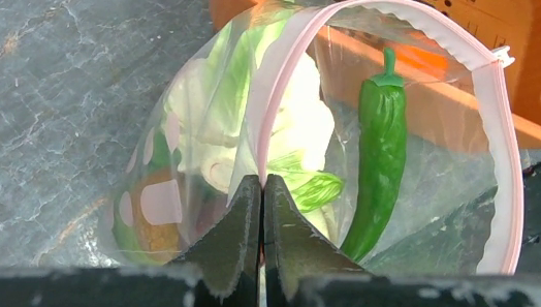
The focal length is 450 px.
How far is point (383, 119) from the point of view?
23.6 centimetres

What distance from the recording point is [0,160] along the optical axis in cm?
39.1

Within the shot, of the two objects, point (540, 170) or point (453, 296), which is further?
point (540, 170)

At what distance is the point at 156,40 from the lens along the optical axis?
1.424 ft

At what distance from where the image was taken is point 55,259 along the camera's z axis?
39.3 cm

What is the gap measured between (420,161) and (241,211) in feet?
0.52

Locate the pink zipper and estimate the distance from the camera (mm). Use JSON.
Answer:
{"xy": [444, 33], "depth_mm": 196}

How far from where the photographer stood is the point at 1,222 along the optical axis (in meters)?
0.39

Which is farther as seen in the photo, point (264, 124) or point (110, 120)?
point (110, 120)

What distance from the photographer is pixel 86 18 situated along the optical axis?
42.1 cm

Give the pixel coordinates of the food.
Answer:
[294,121]

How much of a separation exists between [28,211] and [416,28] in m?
0.36

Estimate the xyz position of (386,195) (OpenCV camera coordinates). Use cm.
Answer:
(6.1, 2.2, 23.5)

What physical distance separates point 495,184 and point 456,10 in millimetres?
351

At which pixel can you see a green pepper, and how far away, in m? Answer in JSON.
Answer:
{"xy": [382, 147], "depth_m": 0.235}

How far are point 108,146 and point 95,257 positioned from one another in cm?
10.0

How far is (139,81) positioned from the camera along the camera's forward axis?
1.397ft

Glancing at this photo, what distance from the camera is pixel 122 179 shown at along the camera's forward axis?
0.41 metres

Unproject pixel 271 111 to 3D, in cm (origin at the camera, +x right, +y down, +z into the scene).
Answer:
(0.0, -1.5, 15.5)

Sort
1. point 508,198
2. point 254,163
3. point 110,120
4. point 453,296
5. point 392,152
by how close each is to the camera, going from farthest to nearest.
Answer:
point 110,120 > point 392,152 > point 508,198 > point 254,163 > point 453,296
